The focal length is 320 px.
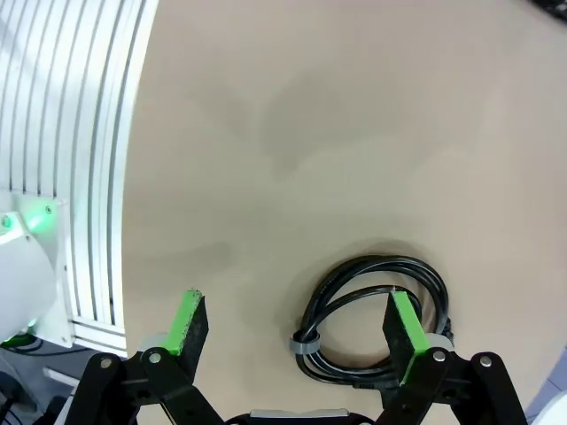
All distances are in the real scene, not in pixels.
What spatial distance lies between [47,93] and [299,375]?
0.447 m

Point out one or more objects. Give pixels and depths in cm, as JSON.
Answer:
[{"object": "ribbed metal rail", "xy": [80, 160], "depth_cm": 33.6}]

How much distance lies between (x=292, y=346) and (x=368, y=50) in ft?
0.749

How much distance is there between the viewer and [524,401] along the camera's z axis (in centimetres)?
33.4

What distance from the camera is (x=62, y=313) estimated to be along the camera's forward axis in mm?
378

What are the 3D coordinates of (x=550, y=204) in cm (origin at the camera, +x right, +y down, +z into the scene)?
(26.9, -1.7, 24.3)

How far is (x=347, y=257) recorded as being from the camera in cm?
23.8

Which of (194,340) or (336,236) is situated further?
(336,236)

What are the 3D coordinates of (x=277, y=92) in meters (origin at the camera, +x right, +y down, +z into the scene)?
(-0.005, -0.087, 0.202)

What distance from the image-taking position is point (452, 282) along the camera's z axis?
253mm

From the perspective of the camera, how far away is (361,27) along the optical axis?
193 mm

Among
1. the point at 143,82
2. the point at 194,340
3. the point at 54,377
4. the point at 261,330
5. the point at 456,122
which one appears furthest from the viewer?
the point at 54,377

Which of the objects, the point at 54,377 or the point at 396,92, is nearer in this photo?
the point at 396,92

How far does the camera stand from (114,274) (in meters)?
0.378

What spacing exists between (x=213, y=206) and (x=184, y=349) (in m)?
0.125

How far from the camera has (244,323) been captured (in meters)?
0.247

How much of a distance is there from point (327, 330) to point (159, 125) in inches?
8.12

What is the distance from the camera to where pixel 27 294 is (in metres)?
0.309
